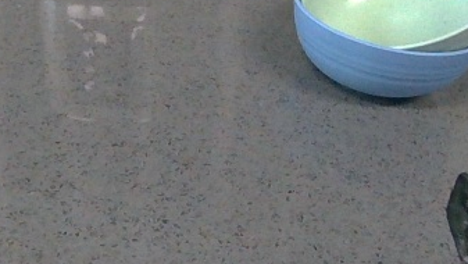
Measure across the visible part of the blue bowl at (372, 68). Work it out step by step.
Actual size: about 11.5 cm
Opposite edges: (296, 25), (465, 73)
Apparent size = sqrt((465 - 296)^2 + (73 - 25)^2) = 176 px
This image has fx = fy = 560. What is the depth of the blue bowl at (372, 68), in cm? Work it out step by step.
Distance from the camera = focal length * actual size / apparent size = 560 * 11.5 / 176 = 36.6 cm
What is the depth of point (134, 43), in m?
0.447
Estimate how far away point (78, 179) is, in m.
0.314
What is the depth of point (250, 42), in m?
0.454
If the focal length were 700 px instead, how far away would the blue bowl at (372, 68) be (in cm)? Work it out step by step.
Distance from the camera = focal length * actual size / apparent size = 700 * 11.5 / 176 = 45.7 cm
